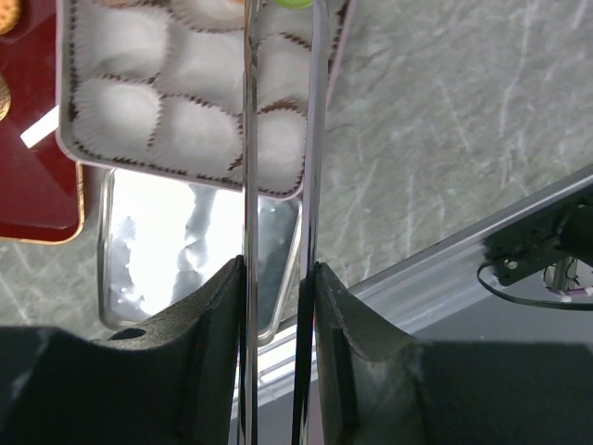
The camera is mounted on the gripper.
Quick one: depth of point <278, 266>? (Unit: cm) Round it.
About 38 cm.

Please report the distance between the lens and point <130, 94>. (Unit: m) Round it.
0.28 m from the camera.

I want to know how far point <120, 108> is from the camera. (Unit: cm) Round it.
Its depth is about 28 cm.

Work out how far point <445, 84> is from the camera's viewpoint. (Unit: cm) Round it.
32 cm or so.

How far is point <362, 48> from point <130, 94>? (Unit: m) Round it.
I get 0.19 m.

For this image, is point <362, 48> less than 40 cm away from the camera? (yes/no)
Yes.

